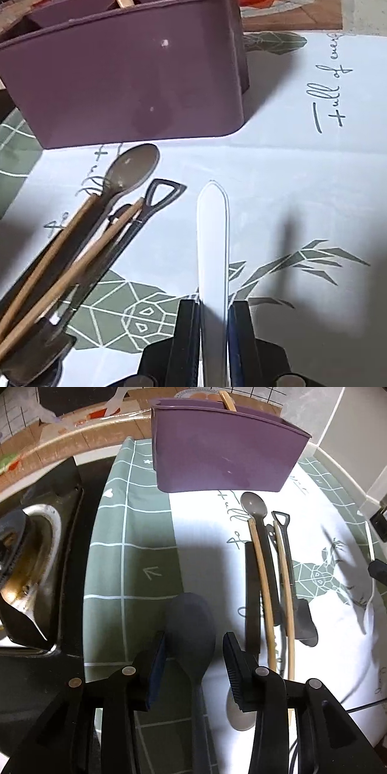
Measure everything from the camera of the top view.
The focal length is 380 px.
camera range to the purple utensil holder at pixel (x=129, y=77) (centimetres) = 23.9
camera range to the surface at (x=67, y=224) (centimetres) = 24.2
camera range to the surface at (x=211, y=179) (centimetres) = 23.8
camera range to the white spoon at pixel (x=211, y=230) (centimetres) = 10.9
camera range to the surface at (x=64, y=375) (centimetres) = 16.7
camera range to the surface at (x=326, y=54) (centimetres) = 31.8
